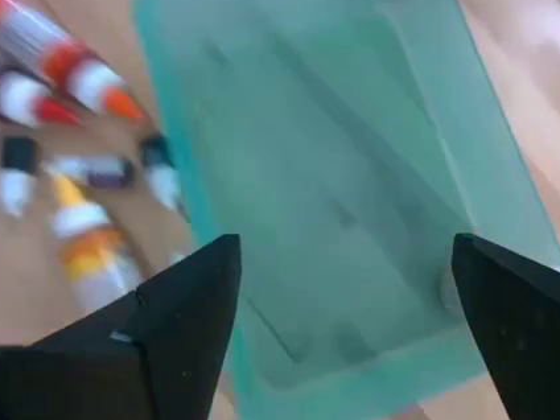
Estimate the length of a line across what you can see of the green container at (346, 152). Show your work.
Real span ≈ 23.4 cm
Edges: (191, 217), (510, 134)
Apparent span = √((510 − 191)² + (217 − 134)²) = 330 px
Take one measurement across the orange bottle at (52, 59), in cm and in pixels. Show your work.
Real span ≈ 3.1 cm
Edges: (42, 75), (70, 34)
Apparent span = √((70 − 42)² + (75 − 34)²) = 50 px
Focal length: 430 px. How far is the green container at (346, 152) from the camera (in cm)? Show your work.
Depth = focal length × real span / apparent span = 430 × 23.4 / 330 = 30.5 cm
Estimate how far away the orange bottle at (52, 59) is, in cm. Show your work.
Depth = focal length × real span / apparent span = 430 × 3.1 / 50 = 26.7 cm
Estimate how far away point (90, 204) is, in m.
0.249
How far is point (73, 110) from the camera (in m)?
0.269
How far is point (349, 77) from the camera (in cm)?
31.1
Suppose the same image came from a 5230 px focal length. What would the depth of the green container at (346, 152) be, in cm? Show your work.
Depth = focal length × real span / apparent span = 5230 × 23.4 / 330 = 370.9 cm
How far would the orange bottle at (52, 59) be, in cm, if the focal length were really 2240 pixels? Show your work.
Depth = focal length × real span / apparent span = 2240 × 3.1 / 50 = 138.9 cm
